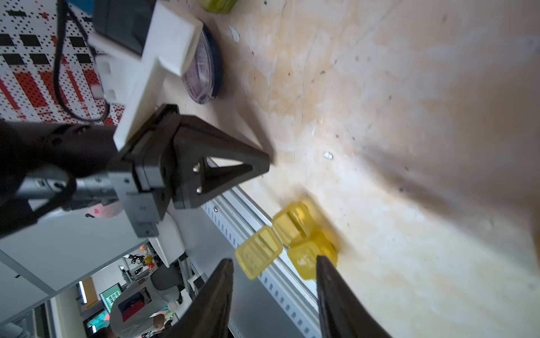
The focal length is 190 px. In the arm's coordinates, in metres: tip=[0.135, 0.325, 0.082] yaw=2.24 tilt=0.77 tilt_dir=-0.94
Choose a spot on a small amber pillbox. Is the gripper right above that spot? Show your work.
Small amber pillbox: at (304, 234)
Going straight down, the gripper lands at: (342, 205)
Gap right in the picture ≈ -0.021 m
Gap up in the picture ≈ -0.032 m
Picture right, in the arm's axes = (cos(yaw), sin(yaw)) = (cos(2.24), sin(2.24)) = (-0.620, 0.784)
Picture up, in the arm's axes = (-sin(yaw), cos(yaw)) = (-0.784, -0.620)
Move = gap right × picture right + gap up × picture up = -0.021 × (-0.620, 0.784) + (-0.032) × (-0.784, -0.620) = (0.038, 0.003) m
New position = tip + move = (0.135, 0.325) + (0.038, 0.003) = (0.173, 0.328) m
Length of the move = √(0.038² + 0.003²) = 0.038 m
Lined up (within 0.02 m)? 0.038 ≥ 0.02, so no
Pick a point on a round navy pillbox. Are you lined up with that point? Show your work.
Round navy pillbox: at (204, 73)
Going straight down, the gripper lands at: (342, 205)
Gap right in the picture ≈ -0.144 m
Gap up in the picture ≈ 0.084 m
Picture right, in the arm's axes = (cos(yaw), sin(yaw)) = (cos(2.24), sin(2.24)) = (-0.620, 0.784)
Picture up, in the arm's axes = (-sin(yaw), cos(yaw)) = (-0.784, -0.620)
Move = gap right × picture right + gap up × picture up = -0.144 × (-0.620, 0.784) + 0.084 × (-0.784, -0.620) = (0.023, -0.165) m
New position = tip + move = (0.135, 0.325) + (0.023, -0.165) = (0.158, 0.160) m
Length of the move = √(0.023² + (-0.165)²) = 0.167 m
Lined up (within 0.02 m)? 0.167 ≥ 0.02, so no
